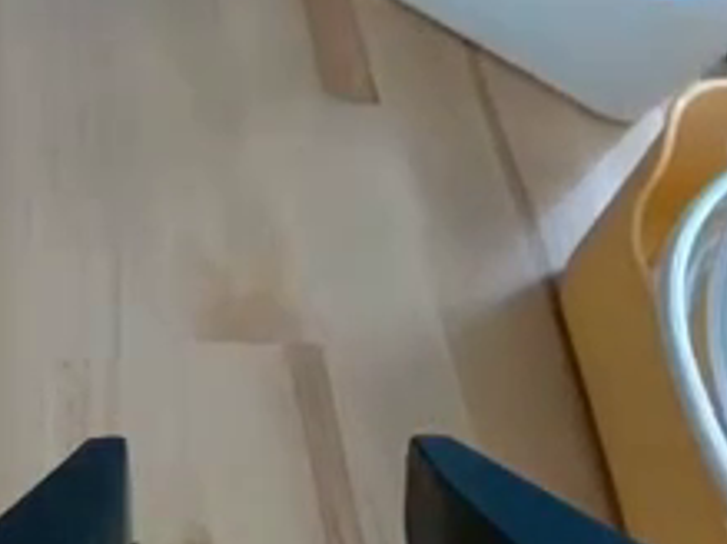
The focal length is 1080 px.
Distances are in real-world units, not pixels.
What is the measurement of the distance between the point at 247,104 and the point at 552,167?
12.0 centimetres

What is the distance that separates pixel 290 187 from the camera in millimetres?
351

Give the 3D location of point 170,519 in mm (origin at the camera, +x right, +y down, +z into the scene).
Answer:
(-50, 64, 271)

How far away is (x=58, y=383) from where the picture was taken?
277mm

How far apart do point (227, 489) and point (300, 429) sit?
3.1 cm

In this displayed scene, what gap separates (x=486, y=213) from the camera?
384 mm

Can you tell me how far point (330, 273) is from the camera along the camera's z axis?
1.111 feet

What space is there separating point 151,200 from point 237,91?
0.060 metres

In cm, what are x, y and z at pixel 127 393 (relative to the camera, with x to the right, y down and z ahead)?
(-6.4, 3.3, 28.5)

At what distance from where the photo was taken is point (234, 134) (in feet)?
1.156

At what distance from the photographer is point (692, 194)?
0.337 m

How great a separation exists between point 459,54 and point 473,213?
0.250 feet

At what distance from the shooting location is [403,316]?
343 mm

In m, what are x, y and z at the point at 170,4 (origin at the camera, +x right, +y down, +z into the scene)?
(-0.067, -0.092, 0.371)

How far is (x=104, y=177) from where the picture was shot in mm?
320

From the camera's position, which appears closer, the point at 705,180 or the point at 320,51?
the point at 705,180

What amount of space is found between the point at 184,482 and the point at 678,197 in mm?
169

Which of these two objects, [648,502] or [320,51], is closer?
[648,502]

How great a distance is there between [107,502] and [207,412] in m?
0.207

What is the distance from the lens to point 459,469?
104mm
